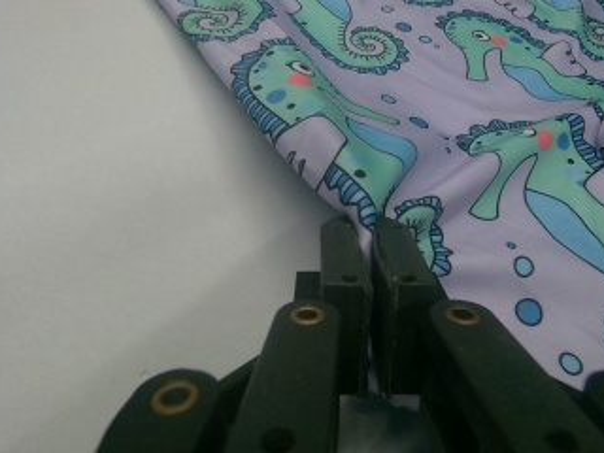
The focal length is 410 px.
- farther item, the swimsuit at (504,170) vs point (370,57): point (370,57)
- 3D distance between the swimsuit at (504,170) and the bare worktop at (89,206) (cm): 13.0
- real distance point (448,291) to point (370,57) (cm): 12.7
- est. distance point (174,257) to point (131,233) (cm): 1.6
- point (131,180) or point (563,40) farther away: point (563,40)
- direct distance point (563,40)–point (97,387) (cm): 25.1
